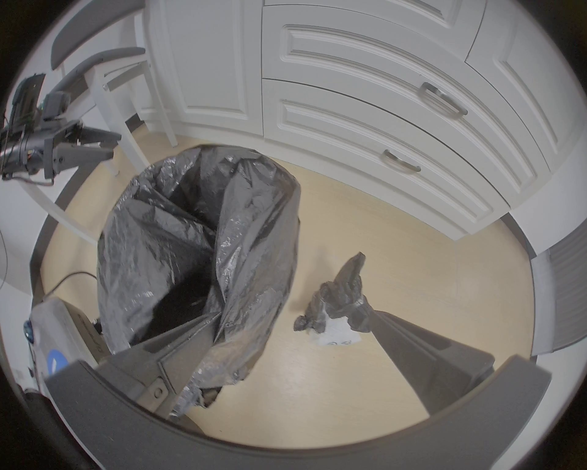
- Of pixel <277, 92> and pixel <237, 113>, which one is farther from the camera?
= pixel <237, 113>
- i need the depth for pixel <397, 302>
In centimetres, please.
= 34.7
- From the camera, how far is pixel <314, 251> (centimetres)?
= 39.0
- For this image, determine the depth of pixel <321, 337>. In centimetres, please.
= 25.9
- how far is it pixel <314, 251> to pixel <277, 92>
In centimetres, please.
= 41.3
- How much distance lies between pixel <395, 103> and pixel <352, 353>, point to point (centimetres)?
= 54.5
